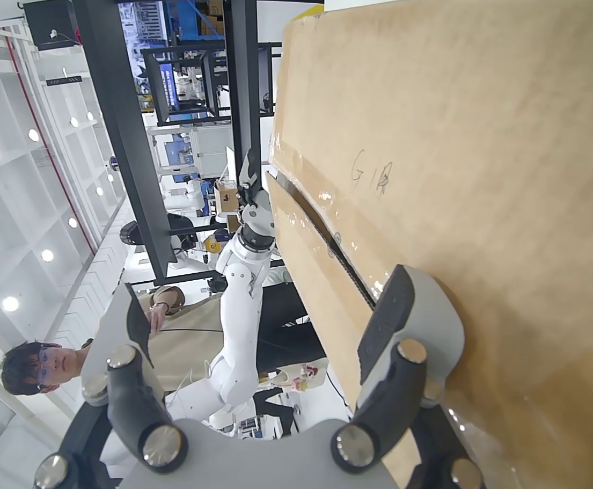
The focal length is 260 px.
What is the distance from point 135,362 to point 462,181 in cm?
11.4

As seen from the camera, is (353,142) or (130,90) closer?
(353,142)

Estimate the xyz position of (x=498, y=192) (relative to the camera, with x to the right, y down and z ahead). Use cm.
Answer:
(5.7, -1.5, 7.5)

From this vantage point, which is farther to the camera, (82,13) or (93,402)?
(82,13)

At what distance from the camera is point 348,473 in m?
0.050

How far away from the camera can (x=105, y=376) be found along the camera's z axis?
6.7 cm

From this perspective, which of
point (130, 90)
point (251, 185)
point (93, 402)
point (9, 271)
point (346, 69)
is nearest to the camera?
point (93, 402)

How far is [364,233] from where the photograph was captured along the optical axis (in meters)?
0.141

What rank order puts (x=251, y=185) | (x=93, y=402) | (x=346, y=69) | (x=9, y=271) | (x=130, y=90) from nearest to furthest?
(x=93, y=402) → (x=346, y=69) → (x=251, y=185) → (x=130, y=90) → (x=9, y=271)

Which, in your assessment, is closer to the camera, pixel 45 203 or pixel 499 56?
pixel 499 56

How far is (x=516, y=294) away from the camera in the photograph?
7.3 cm

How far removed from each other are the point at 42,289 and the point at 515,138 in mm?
5557

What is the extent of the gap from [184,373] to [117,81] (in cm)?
89.6

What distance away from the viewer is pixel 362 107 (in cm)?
13.3

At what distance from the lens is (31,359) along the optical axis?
82.8 centimetres

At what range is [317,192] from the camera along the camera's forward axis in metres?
0.199

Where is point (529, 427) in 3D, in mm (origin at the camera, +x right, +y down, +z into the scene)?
(64, 49, 68)

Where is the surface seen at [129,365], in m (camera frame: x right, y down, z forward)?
(-0.048, 0.034, 0.068)

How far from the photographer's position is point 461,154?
0.279 feet

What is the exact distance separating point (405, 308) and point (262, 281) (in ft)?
1.550

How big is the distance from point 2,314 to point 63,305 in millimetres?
803

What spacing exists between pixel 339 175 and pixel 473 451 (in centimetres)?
13.9

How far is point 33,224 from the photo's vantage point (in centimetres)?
365.8
